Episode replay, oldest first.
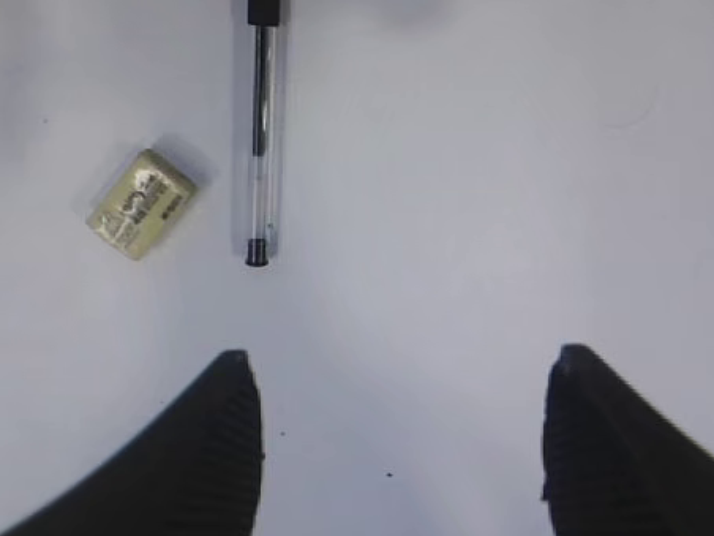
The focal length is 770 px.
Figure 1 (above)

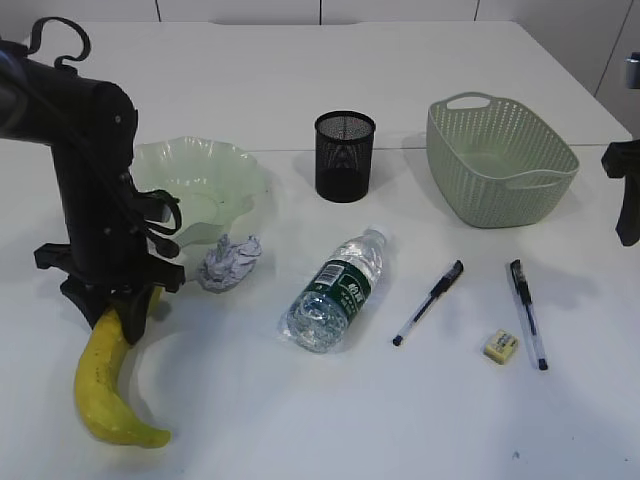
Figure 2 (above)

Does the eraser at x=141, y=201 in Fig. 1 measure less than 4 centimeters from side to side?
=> Yes.
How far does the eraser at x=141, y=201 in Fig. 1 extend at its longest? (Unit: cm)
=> Around 3.4 centimeters.
